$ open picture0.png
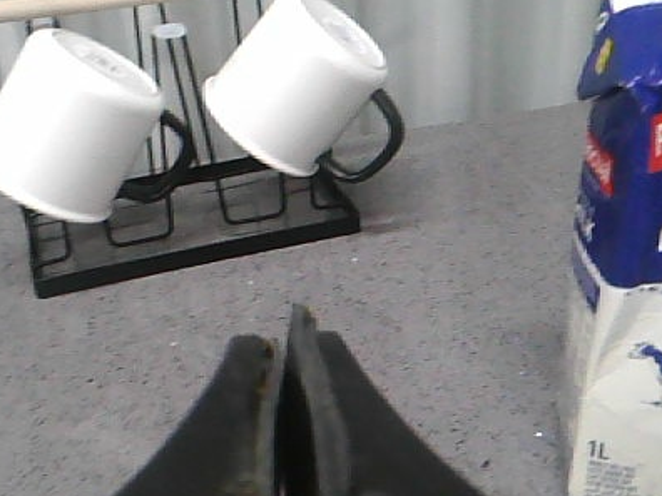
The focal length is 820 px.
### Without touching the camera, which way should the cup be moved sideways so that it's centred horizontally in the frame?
right

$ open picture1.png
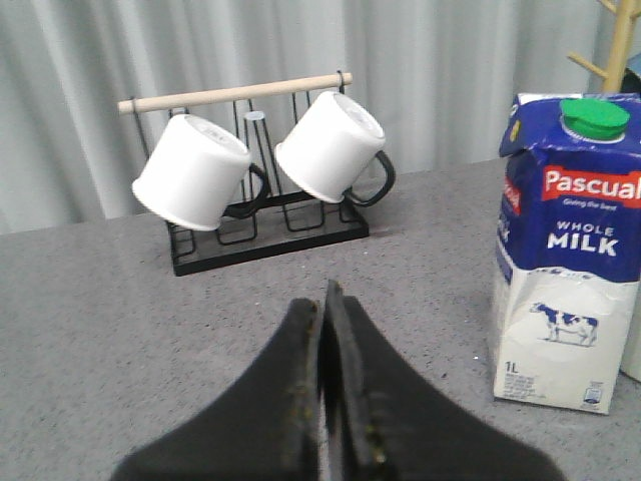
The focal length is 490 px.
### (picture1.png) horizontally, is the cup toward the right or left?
left

